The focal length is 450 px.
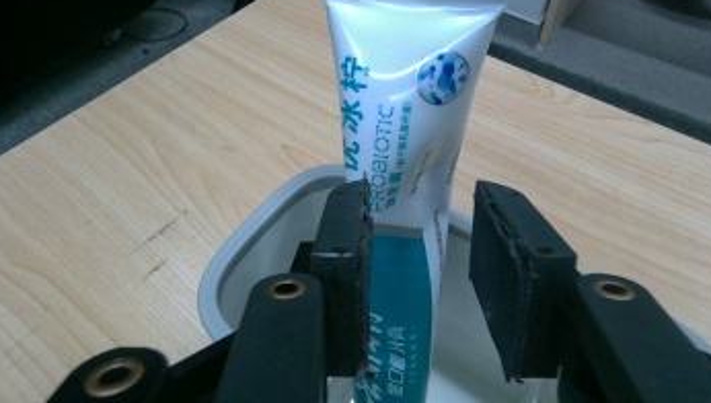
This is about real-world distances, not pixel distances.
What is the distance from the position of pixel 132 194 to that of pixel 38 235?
0.059 m

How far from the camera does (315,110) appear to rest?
0.349 m

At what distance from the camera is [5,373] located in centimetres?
24.4

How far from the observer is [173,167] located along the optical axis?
32.1 centimetres

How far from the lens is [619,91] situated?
46.66 inches

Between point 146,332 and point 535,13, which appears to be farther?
point 535,13

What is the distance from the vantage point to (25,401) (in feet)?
0.769

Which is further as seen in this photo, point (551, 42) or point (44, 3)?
point (551, 42)

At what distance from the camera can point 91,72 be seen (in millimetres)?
1355

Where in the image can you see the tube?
(407, 149)

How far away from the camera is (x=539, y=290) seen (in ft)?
0.235

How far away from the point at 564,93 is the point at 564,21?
1.262 metres

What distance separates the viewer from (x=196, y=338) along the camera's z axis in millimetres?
248

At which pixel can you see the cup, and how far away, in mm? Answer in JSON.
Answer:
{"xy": [247, 251], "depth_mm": 157}

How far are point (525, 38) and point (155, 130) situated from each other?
127.5 centimetres

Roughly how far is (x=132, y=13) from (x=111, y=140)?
1245 millimetres

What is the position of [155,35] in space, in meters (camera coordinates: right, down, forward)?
(-0.637, -0.530, 1.449)

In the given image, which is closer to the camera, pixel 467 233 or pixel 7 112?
pixel 467 233

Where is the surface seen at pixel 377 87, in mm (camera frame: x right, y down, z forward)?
(4, -23, 87)
